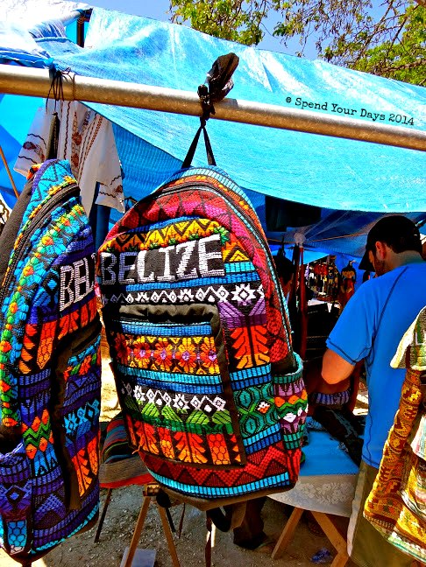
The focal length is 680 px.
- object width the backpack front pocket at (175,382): 14.5 cm
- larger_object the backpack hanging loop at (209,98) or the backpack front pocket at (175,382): the backpack front pocket
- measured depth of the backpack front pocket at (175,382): 85.7 cm
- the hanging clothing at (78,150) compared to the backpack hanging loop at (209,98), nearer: the backpack hanging loop
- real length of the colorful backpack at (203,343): 41.7 cm
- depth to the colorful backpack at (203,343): 83.8 cm
